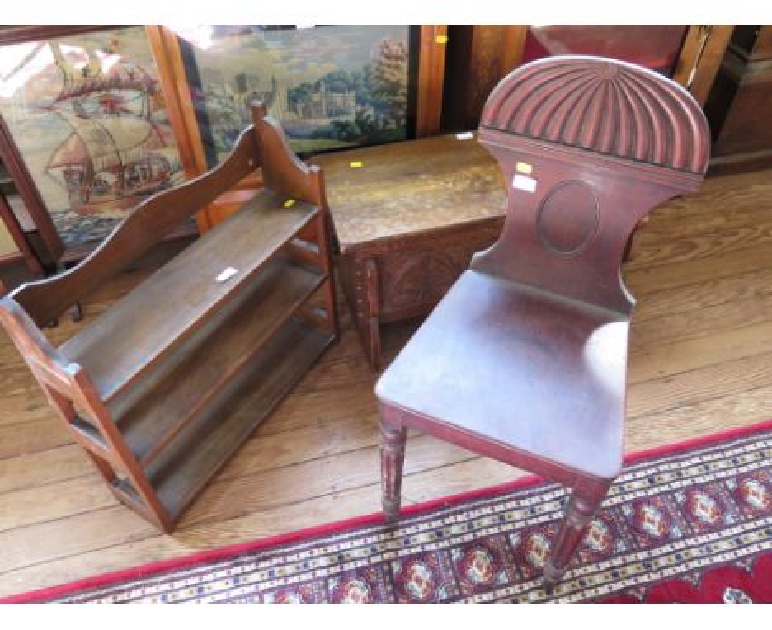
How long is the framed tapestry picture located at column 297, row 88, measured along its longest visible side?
I'd say 0.61 m.
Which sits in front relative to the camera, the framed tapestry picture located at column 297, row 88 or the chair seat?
The chair seat is the nearer one.
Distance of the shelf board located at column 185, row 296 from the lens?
It's roughly 1.59 m from the lens.
